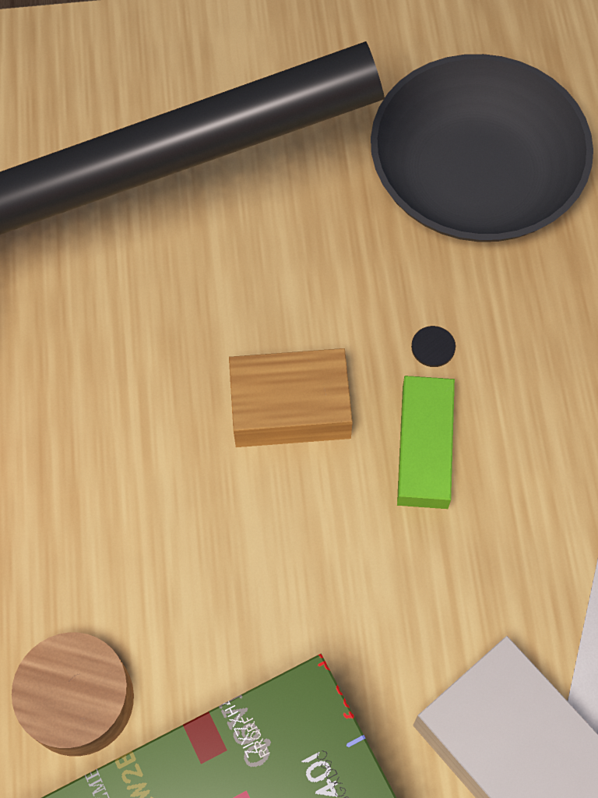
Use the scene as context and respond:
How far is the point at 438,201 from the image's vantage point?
0.57 meters

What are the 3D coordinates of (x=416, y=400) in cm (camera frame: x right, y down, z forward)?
(4.8, 0.0, 51.8)

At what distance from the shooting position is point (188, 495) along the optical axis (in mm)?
515

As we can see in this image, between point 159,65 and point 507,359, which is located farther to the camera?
point 159,65

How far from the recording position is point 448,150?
57.6 cm

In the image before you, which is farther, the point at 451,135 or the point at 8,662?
the point at 451,135

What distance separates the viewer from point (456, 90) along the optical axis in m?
0.58

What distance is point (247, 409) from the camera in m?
0.51

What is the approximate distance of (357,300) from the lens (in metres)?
0.55

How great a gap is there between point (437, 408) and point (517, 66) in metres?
0.17

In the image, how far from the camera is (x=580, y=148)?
0.56 m

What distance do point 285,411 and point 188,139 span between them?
11.8cm

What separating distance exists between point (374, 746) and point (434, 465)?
0.11 metres

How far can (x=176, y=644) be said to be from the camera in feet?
1.61

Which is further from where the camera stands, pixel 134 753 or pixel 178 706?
pixel 178 706

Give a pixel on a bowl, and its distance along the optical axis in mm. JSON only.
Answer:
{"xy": [481, 147], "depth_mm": 577}

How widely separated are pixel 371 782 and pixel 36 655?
137 mm

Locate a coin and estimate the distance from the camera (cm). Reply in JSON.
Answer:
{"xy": [433, 346], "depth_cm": 53.9}

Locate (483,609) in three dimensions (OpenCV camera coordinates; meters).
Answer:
(0.073, 0.083, 0.496)
